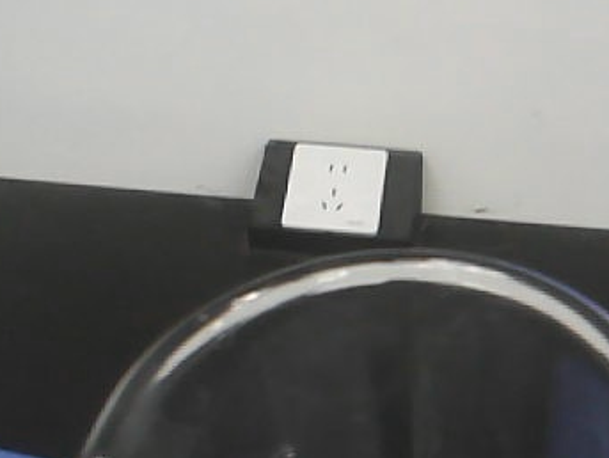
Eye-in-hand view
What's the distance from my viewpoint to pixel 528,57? 75 cm
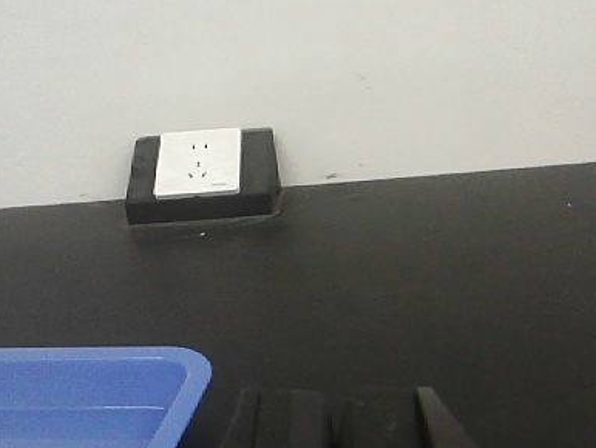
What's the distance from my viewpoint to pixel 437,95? 80 cm
